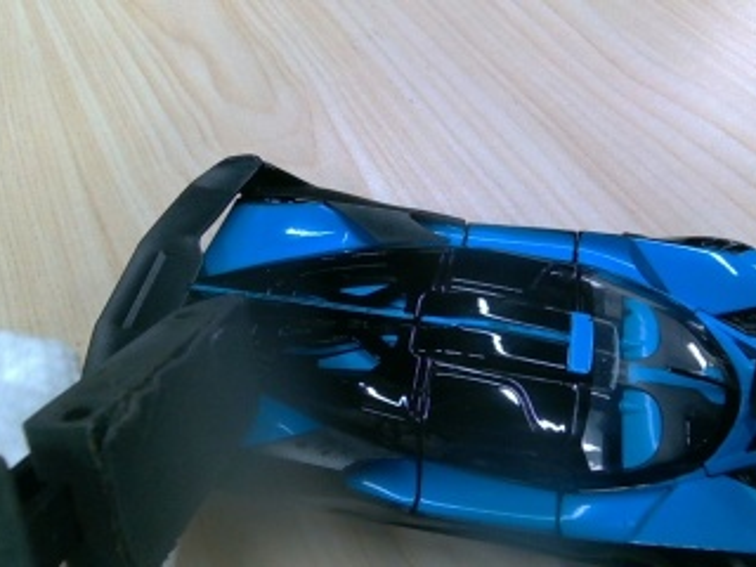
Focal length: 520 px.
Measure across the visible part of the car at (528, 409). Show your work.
Actual size ≈ 6.2 cm
Opposite edges: (508, 530), (559, 230)
Size in pixels = √((559 − 508)² + (530 − 230)²) = 304 px
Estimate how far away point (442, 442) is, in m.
0.09
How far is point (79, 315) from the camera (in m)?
0.14
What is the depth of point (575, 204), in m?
0.15
